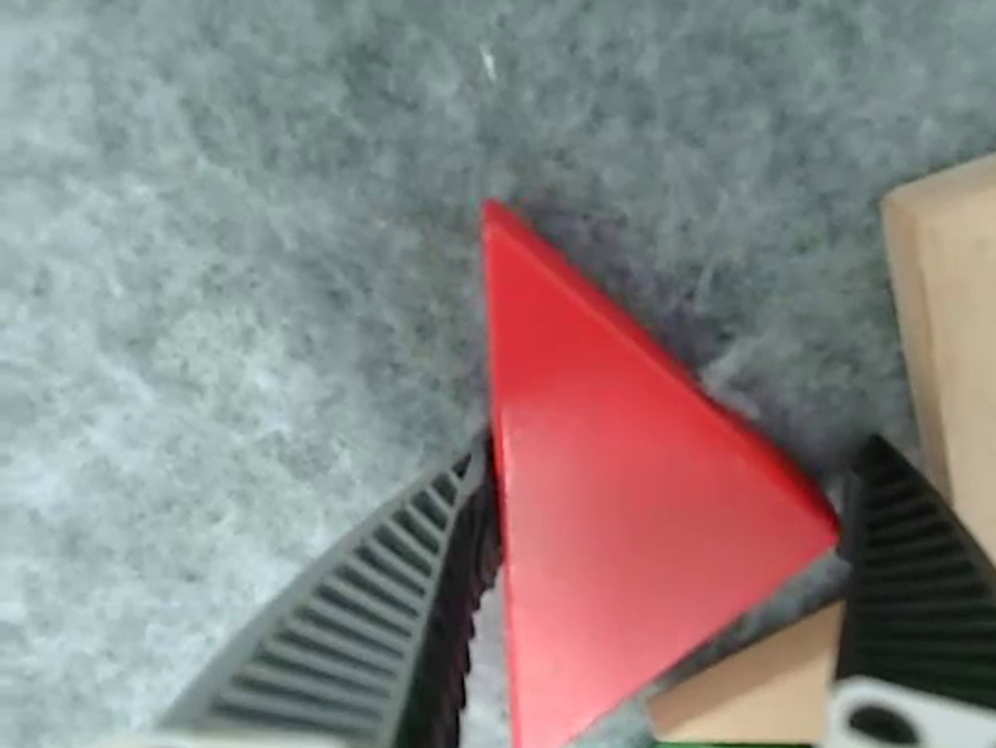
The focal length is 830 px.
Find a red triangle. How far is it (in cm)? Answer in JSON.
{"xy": [656, 520], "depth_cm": 10.9}
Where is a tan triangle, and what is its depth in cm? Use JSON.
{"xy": [763, 695], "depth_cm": 13.5}
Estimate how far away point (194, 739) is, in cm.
7.1
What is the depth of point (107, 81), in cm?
9.3
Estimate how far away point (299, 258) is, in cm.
10.5
